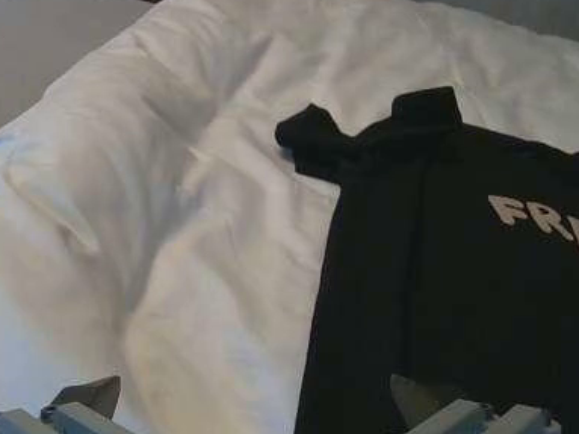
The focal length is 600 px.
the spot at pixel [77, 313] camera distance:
11.1 inches
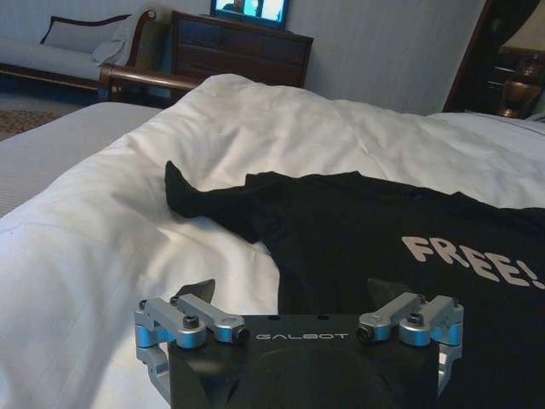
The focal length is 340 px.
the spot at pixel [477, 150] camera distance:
38.6 inches
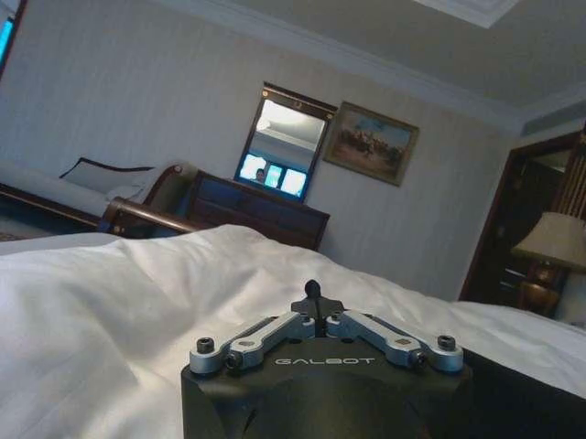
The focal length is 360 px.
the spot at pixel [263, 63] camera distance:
134.8 inches
